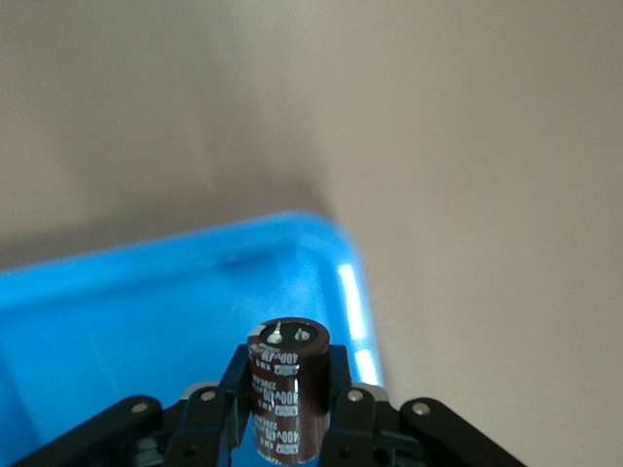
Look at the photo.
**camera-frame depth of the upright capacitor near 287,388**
approximately 12.6 cm

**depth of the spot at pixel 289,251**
approximately 22.3 cm

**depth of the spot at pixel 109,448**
approximately 9.5 cm

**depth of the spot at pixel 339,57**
approximately 20.6 cm

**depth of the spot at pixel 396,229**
approximately 22.9 cm

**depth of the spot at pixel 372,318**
approximately 24.0 cm

